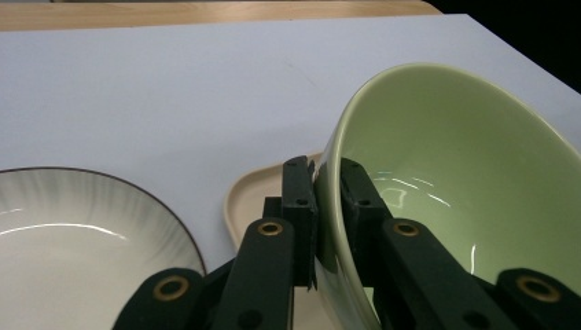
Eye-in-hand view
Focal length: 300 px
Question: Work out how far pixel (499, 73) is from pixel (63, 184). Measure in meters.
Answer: Straight line: 0.545 meters.

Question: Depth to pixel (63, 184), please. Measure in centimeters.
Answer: Close to 17.2 centimeters.

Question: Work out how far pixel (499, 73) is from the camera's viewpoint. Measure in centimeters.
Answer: Its depth is about 44.6 centimeters.

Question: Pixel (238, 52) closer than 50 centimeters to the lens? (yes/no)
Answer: yes

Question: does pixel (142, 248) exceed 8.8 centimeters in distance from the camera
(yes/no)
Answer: yes

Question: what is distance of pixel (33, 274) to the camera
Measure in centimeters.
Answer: It's roughly 15.9 centimeters from the lens.

